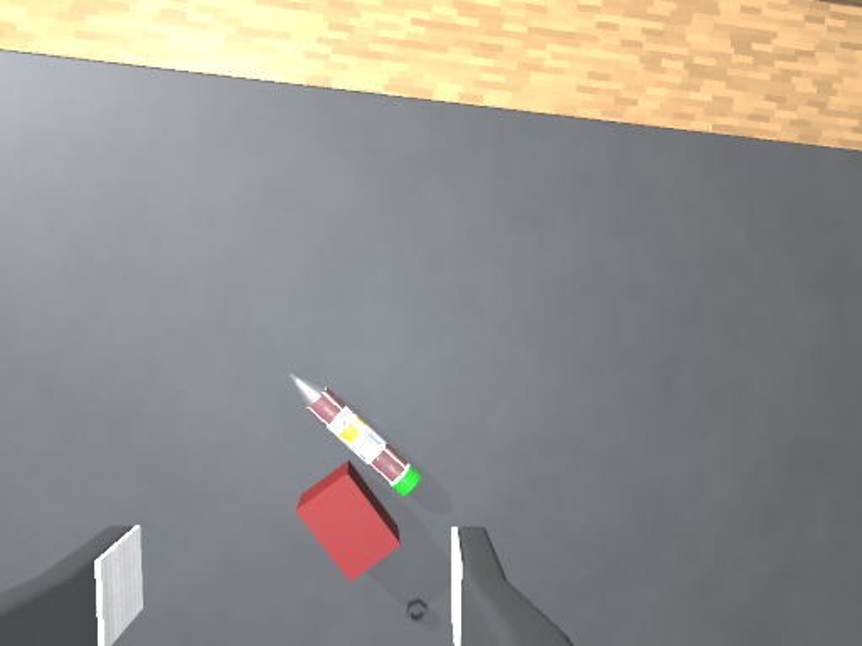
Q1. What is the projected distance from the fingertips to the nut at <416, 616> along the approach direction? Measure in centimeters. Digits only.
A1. 22.3

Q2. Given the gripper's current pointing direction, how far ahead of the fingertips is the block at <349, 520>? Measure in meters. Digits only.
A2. 0.195

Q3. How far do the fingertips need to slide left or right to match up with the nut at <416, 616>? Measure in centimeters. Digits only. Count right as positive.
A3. 2.7

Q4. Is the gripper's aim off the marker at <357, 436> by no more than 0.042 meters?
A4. Yes

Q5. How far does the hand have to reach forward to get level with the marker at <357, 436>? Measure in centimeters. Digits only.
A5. 20.9

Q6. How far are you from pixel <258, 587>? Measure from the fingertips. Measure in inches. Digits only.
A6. 10.4

